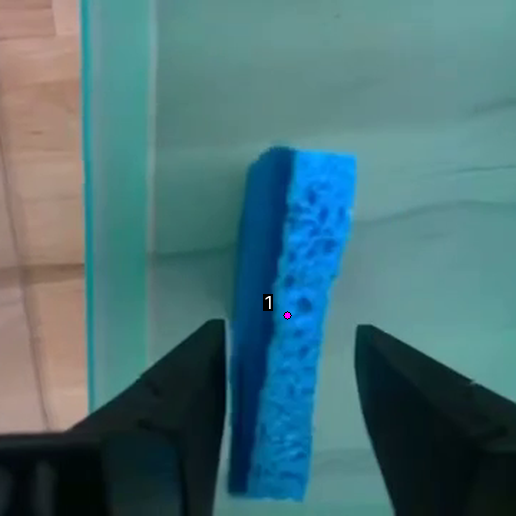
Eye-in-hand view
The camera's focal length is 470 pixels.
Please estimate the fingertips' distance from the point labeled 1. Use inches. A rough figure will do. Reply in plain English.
Estimated at 1 inch.
